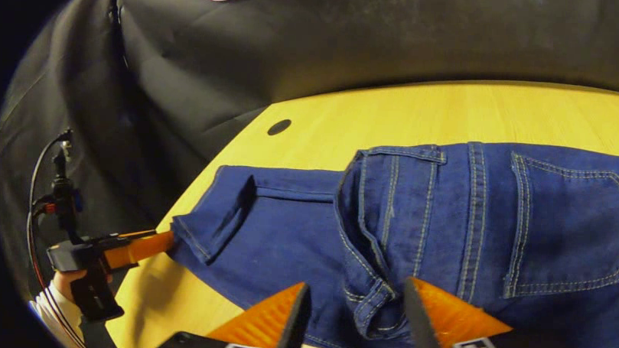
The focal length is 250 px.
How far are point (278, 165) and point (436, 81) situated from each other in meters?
0.340

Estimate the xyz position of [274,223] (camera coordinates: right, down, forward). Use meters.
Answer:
(-0.044, 0.067, 0.287)

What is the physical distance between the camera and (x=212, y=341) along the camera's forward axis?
65mm

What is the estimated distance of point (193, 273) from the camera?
0.273 metres

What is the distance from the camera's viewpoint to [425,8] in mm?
279

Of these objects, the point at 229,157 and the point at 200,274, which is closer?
the point at 200,274

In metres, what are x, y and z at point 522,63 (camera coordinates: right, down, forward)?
(0.348, -0.227, 0.258)

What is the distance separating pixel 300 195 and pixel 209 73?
53.7 cm

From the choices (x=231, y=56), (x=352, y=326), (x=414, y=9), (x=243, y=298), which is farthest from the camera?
(x=231, y=56)

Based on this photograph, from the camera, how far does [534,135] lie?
0.667ft

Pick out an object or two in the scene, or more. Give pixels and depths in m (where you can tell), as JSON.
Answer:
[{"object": "bunched waist", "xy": [369, 298]}, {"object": "cuffs", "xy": [212, 222], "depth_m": 0.310}]

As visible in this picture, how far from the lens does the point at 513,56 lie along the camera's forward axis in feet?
0.846

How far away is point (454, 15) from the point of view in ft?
0.867

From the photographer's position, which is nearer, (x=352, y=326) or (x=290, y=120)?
(x=352, y=326)

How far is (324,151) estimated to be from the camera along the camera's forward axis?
35.9 cm

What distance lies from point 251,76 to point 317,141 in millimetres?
321

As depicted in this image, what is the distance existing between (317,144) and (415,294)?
1.011 ft

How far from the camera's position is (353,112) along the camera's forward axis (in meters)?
0.415
